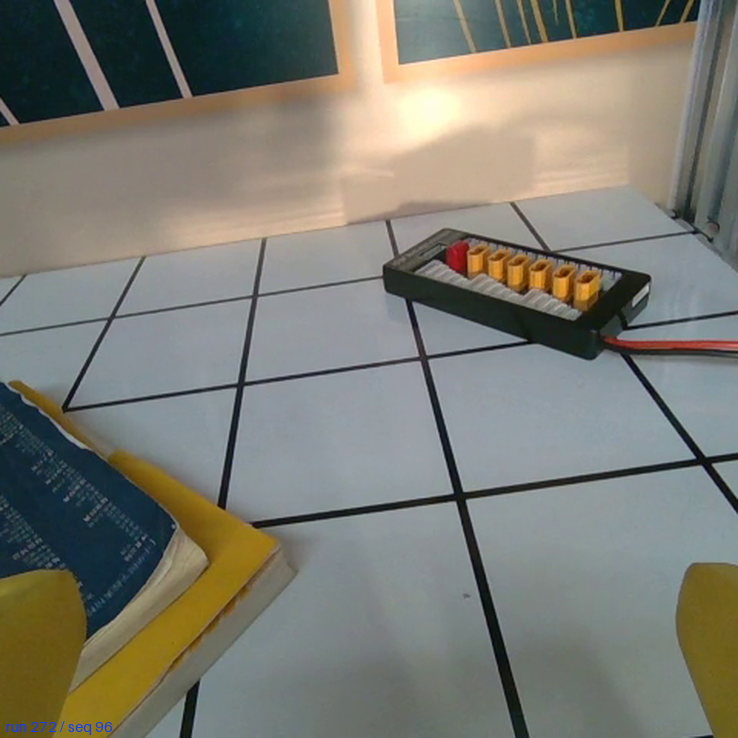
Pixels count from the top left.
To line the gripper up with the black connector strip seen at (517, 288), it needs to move 8.5 cm right.
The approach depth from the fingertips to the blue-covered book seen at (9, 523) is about 11.3 cm.
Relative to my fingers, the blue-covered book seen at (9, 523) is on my left.
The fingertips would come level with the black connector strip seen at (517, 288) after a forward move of 26.4 cm.
